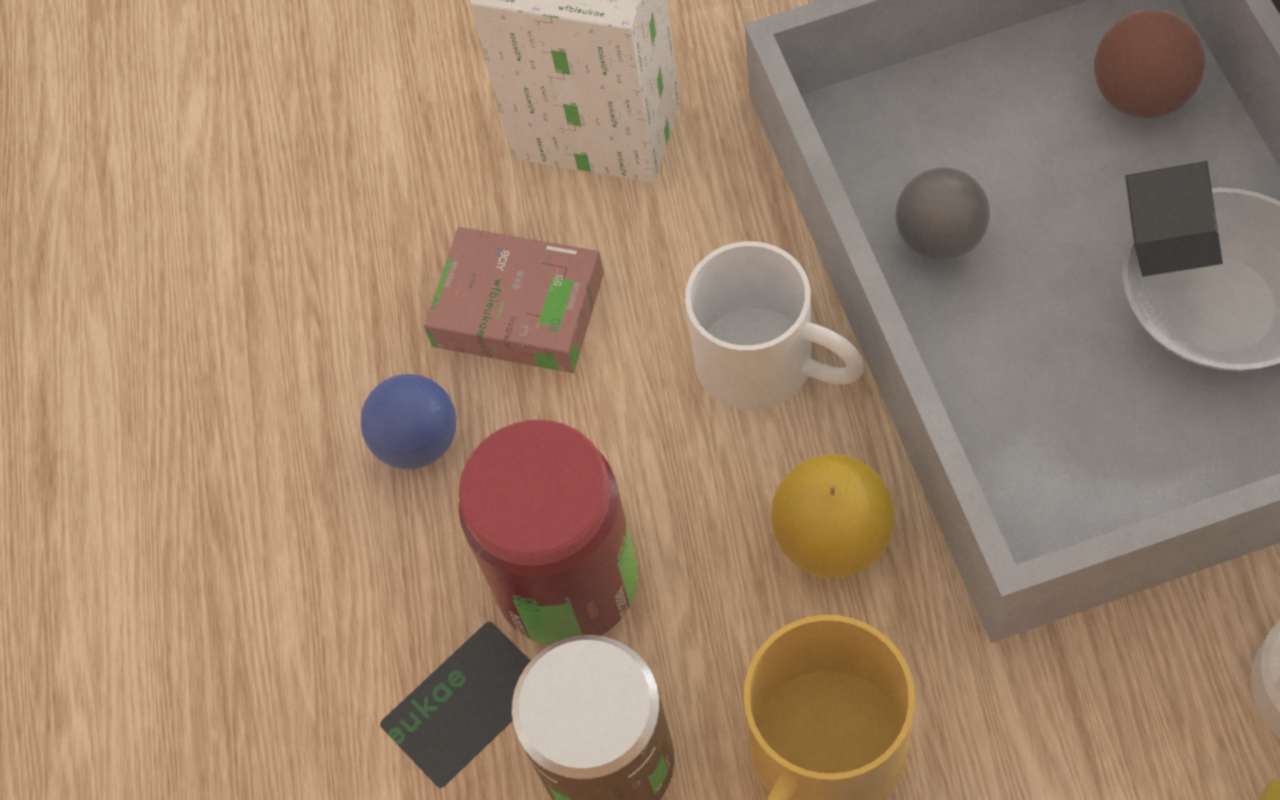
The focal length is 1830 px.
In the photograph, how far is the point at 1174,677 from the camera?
0.999 m

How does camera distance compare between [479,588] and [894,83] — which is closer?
[479,588]

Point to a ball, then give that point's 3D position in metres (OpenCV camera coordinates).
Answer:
[1149,64], at (0.308, -0.203, 1.105)

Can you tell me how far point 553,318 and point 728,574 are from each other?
189 millimetres

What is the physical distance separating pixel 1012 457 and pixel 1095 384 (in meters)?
0.069

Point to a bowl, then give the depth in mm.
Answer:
[1221,296], 1092 mm

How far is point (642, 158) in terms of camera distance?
45.30 inches

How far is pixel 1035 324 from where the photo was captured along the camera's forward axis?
110.0 centimetres

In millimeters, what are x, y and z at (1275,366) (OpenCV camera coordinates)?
(373, -20, 1073)

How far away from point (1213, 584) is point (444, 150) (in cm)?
55.3

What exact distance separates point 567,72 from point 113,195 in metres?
0.335

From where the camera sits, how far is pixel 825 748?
996 millimetres

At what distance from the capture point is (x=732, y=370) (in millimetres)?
1052

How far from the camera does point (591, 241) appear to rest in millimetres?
1159

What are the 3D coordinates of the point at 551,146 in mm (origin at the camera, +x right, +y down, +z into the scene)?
(-57, -162, 1166)

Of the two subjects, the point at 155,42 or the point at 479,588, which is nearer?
the point at 479,588

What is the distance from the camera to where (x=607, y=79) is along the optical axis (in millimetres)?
1083

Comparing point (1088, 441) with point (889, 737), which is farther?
point (1088, 441)

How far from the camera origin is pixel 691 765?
1.003 meters
